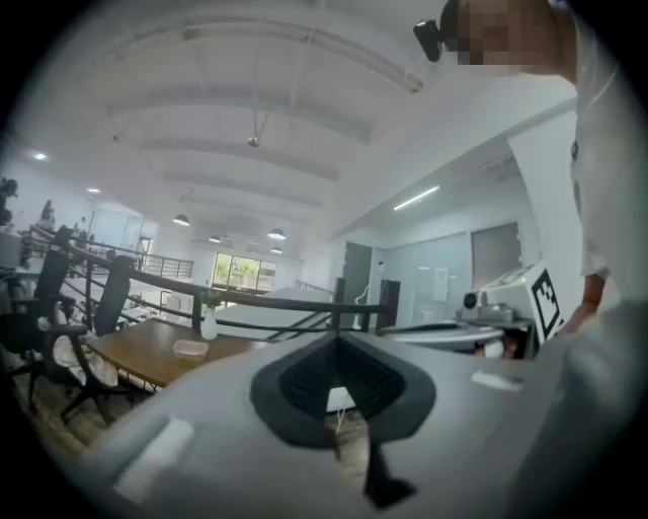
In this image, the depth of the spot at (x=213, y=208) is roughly 16.1 ft.
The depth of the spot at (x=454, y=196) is 8.4 ft.
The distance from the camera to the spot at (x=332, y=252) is 13.4 ft.
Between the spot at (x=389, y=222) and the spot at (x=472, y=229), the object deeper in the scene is the spot at (x=389, y=222).
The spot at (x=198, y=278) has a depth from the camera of 17.8 ft.
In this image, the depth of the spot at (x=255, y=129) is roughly 5.5 ft.
